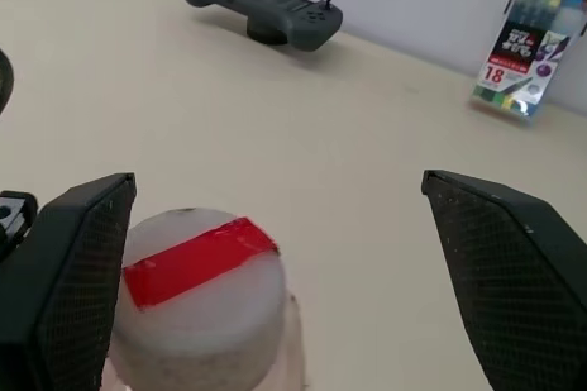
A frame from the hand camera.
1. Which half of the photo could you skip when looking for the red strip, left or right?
Right.
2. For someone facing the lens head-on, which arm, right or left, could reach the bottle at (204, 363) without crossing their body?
Right.
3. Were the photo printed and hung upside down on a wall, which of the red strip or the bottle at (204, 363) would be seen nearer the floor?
The red strip.
